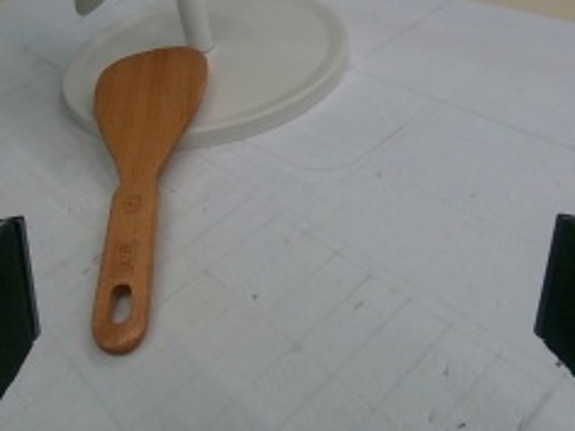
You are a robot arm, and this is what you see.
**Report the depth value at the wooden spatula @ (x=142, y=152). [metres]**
about 0.288 m

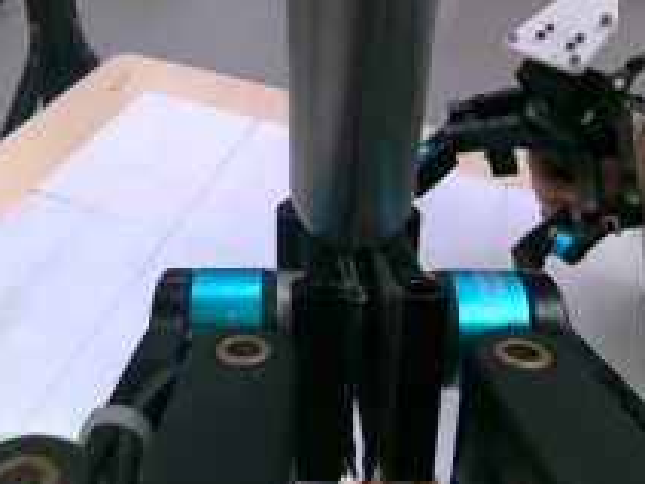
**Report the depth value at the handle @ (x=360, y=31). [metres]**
about 0.077 m

